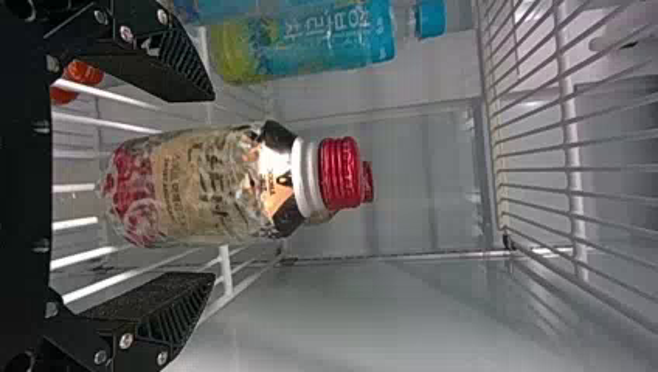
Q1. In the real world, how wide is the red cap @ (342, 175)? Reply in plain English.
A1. Width-wise, the red cap @ (342, 175) comes in at 20 mm.

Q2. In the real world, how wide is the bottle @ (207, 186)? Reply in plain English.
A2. Width-wise, the bottle @ (207, 186) comes in at 58 mm.

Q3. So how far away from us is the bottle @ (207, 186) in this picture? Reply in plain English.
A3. Along the camera's viewing axis, the bottle @ (207, 186) is 158 mm out.

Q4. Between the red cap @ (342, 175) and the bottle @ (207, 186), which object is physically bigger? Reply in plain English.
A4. In actual size, the bigger of the red cap @ (342, 175) and the bottle @ (207, 186) is the bottle.

